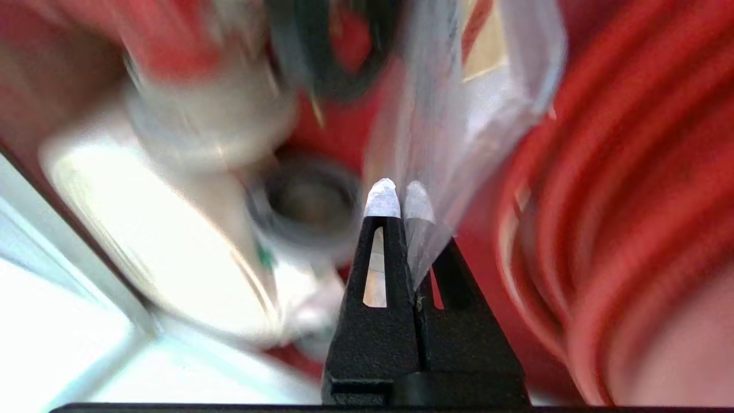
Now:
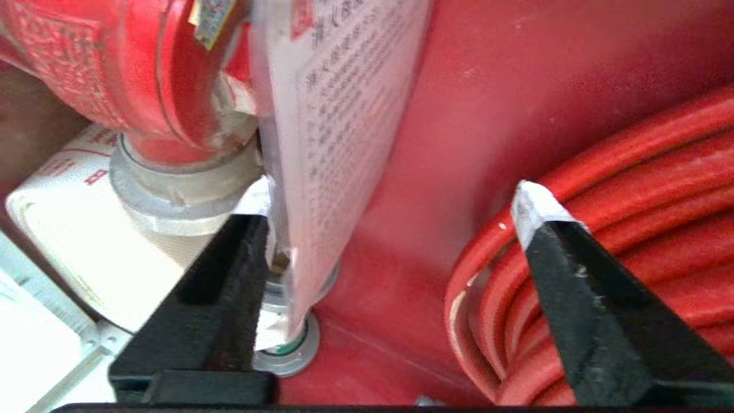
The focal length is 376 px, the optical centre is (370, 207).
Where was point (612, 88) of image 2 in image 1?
out of view
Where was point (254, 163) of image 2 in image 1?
[264, 77]
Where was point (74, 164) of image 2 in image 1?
[102, 120]
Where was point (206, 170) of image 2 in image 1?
[213, 83]
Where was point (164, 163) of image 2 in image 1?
[170, 79]
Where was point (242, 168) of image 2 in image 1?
[252, 82]
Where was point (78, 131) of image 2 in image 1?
[108, 99]
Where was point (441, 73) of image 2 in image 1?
out of view
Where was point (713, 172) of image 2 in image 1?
out of view
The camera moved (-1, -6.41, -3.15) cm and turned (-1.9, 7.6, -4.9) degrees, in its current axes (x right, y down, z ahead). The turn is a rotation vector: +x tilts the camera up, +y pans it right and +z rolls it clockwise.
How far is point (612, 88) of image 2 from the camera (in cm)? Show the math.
Match in image 1: out of view, so can't triangulate
Depth by eye ≈ 18.7 cm
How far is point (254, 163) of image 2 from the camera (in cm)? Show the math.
Match in image 1: (264, 77)
Lens distortion: small
Without the rotation = (264, 77) rotated by (1.9, -7.6, 4.9) degrees = (219, 45)
Shift in y = 45 - 163 = -118 px
Pixels from centre = 45 - 207 = -162 px
Depth = (focal length × move down - pixels from centre × move ahead) / shift = (376 × (-6.41) - (-162) × (-3.15)) / (-118) = (-2410.16 - 510.3) / (-118) = -2920.46 / (-118) = 24.7 cm
